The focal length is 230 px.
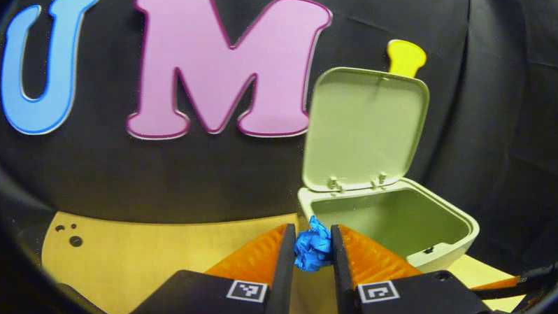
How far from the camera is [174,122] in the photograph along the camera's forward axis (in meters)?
0.368

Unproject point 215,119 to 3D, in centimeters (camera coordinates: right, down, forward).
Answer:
(-11.7, -7.2, 38.8)

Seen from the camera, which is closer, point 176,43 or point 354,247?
point 354,247

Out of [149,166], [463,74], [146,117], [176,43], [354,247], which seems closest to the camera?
[354,247]

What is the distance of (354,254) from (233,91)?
34.8cm

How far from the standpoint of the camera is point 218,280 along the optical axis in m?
0.074

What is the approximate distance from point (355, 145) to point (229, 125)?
23.1 centimetres

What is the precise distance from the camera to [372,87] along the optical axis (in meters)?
0.255

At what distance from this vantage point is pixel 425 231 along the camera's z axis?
273 millimetres

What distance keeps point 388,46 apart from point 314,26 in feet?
0.655

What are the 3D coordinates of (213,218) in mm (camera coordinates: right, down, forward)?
(-167, 179, 533)

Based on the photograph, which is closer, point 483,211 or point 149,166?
point 149,166

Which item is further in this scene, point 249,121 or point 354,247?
point 249,121

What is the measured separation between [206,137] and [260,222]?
33.9 cm

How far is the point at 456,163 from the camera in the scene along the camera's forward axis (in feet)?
2.044

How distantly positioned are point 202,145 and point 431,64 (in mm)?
641

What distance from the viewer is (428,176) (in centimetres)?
74.8

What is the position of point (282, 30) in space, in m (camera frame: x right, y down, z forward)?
(-0.001, -0.251, 0.336)

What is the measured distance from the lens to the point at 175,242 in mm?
504

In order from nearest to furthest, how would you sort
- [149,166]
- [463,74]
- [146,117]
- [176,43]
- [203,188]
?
1. [176,43]
2. [146,117]
3. [149,166]
4. [203,188]
5. [463,74]

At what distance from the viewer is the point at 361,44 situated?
1.281 ft

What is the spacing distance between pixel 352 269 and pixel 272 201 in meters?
0.451

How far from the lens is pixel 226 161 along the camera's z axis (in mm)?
444
